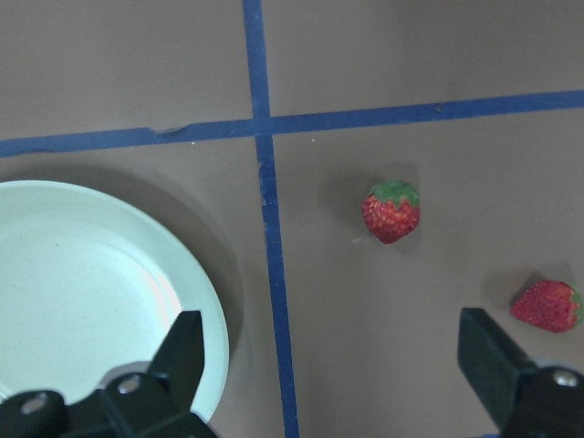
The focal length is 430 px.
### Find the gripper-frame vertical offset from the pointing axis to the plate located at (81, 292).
2.6 centimetres down

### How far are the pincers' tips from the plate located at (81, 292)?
17.1 centimetres

